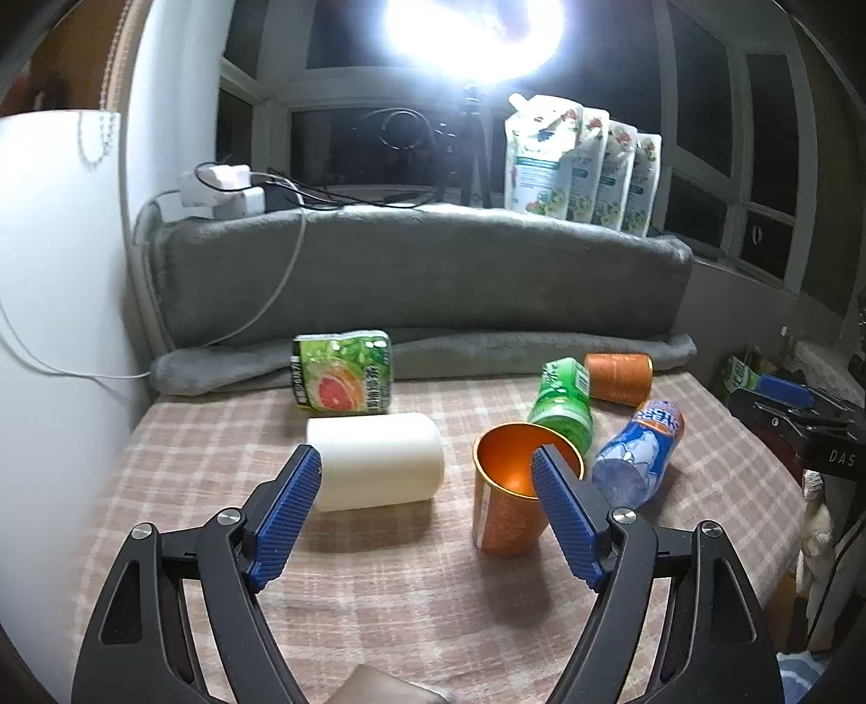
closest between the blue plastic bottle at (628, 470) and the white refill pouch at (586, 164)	The blue plastic bottle
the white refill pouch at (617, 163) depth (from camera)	45.6 centimetres
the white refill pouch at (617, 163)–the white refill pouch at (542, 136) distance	16.0 centimetres
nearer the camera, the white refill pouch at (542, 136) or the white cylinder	The white cylinder
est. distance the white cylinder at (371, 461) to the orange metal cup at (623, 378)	31.3 centimetres
